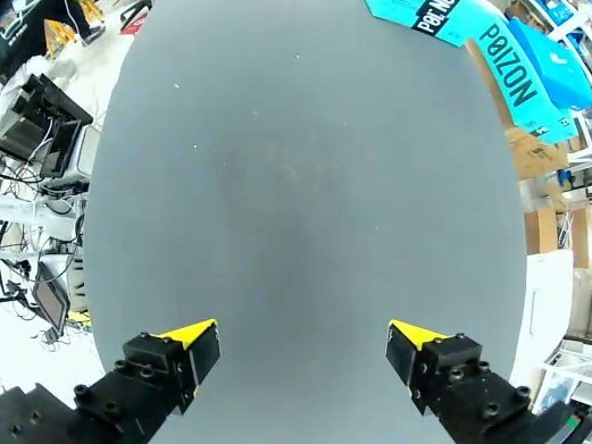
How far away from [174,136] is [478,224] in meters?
0.42

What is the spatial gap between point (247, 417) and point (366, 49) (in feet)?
1.76

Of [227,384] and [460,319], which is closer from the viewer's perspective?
[227,384]

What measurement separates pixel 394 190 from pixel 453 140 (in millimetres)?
151

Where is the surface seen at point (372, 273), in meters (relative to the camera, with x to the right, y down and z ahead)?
(0.083, 0.055, 0.246)

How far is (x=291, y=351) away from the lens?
0.23m

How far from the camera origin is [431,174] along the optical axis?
272 millimetres

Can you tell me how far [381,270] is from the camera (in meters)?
0.25

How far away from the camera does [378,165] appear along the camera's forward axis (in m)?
0.26

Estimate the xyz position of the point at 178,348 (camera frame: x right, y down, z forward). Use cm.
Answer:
(-4.0, 4.3, 6.6)

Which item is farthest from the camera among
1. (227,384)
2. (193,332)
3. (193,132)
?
(193,132)

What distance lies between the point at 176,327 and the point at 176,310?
2.0cm

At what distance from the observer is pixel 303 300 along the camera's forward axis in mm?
234

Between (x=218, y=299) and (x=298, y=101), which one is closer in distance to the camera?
(x=218, y=299)

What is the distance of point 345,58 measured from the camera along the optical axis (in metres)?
0.28

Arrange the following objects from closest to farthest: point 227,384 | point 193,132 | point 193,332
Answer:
1. point 193,332
2. point 227,384
3. point 193,132

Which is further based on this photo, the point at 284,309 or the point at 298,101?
the point at 298,101

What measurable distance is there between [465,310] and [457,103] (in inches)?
13.02

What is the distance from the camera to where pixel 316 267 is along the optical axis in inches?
9.45

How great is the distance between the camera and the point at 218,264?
230mm

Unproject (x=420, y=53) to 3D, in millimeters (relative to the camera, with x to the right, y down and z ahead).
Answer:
(223, -308, 309)

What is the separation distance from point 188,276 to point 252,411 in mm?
175

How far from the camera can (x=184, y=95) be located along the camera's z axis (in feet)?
0.82
